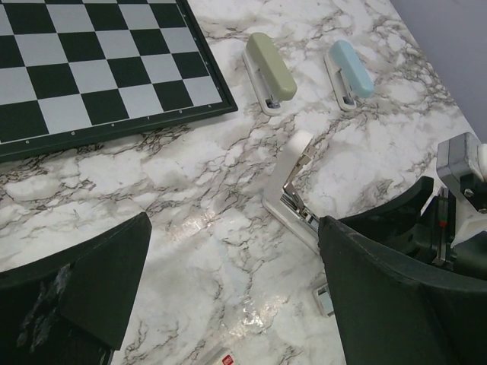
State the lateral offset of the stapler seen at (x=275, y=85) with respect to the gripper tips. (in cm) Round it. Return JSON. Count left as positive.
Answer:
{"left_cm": -4}
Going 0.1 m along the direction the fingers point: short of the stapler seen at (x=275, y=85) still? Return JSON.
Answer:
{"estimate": true}
